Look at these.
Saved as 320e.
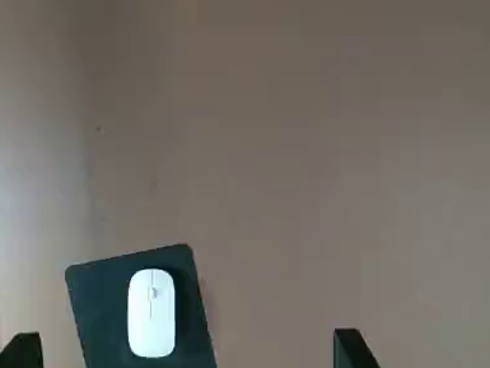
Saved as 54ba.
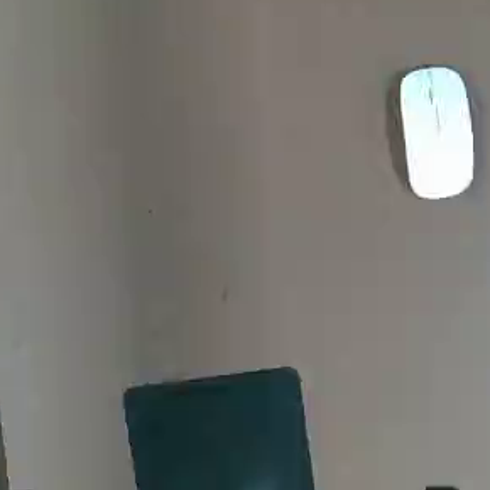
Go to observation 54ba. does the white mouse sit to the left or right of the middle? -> right
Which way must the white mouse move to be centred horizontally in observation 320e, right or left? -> right
